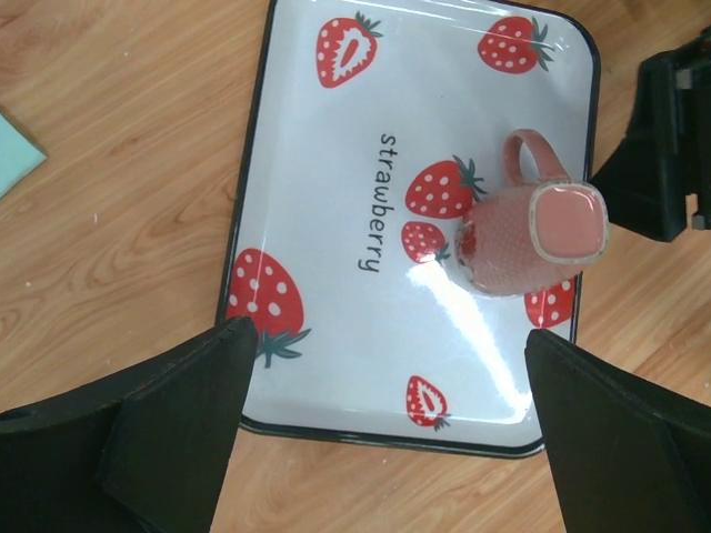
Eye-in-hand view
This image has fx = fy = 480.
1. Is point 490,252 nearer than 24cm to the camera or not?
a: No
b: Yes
a
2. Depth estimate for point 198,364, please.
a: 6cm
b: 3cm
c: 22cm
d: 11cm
d
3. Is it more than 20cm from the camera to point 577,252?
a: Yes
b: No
a
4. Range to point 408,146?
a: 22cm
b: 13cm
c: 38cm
c
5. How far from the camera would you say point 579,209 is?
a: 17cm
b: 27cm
b
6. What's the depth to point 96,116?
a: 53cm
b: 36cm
b
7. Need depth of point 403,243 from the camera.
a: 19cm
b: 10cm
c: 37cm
c
